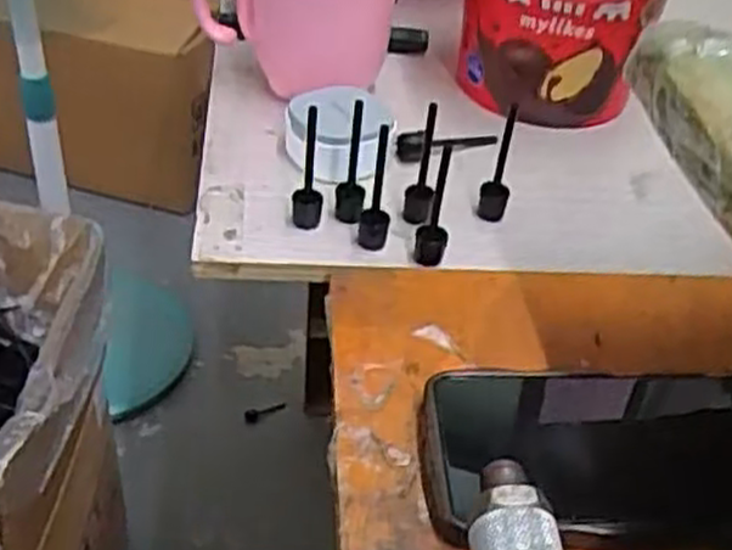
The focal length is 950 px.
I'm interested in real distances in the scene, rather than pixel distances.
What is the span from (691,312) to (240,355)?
3.421 feet

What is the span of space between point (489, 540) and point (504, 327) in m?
0.181

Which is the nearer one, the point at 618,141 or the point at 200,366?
the point at 618,141

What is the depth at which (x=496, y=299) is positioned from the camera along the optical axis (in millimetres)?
429

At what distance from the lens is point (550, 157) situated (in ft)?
1.787

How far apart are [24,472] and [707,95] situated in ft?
1.755

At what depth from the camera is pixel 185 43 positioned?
148.0 cm

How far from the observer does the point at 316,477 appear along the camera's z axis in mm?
1245

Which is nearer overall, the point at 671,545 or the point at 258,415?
the point at 671,545

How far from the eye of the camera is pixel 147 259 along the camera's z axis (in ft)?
5.633

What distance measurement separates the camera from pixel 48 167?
3.938 ft

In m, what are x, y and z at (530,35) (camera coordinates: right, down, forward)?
(0.091, -0.132, 0.529)

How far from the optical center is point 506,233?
0.476 m

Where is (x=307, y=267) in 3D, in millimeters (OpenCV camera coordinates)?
(-28, -3, 444)

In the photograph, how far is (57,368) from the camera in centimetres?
74.3

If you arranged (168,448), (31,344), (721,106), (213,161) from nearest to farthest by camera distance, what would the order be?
(721,106), (213,161), (31,344), (168,448)

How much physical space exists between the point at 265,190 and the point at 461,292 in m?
0.124

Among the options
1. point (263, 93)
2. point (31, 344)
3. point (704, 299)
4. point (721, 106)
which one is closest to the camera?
point (721, 106)

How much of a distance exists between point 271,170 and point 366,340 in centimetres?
14.4

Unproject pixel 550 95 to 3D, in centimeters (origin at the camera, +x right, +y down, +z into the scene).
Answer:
(10.6, -10.3, 54.9)

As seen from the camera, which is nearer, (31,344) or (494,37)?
(494,37)

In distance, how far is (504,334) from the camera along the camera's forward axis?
0.415 m

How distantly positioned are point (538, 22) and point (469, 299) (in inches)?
7.11
